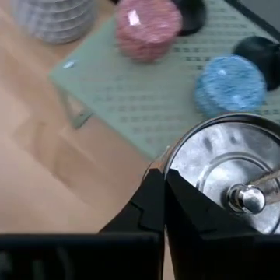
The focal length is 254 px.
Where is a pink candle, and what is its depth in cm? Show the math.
Position in the image: (146, 27)
Opposite edges: (115, 31), (180, 31)
Size in pixels = 180 − 115 = 65 px
Real size ≈ 6.1 cm
Distance = focal length × real size / size in pixels = 254 × 6.1 / 65 = 23.8 cm
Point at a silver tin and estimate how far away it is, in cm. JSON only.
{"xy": [247, 179], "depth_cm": 12.4}
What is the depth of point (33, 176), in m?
0.35
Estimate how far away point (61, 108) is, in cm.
38.2
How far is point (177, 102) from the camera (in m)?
0.27
